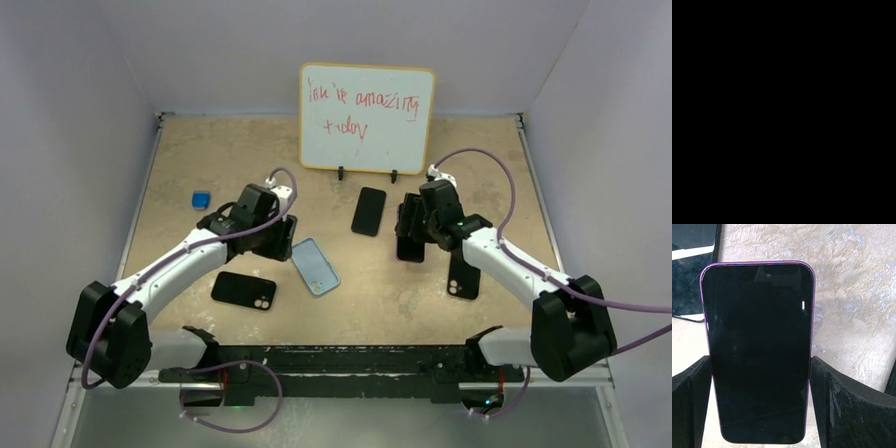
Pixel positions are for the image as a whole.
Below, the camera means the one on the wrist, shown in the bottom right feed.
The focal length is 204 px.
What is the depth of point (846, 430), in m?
0.08
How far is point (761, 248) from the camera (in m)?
0.20
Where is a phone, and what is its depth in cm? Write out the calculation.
Position in the image: (758, 350)
Edge pixels: (709, 352), (810, 352)
Size in the image = 810 - 709 = 101 px
Actual size ~ 6.9 cm
Depth = focal length * actual size / size in the image = 204 * 6.9 / 101 = 13.9 cm
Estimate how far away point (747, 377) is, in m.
0.14
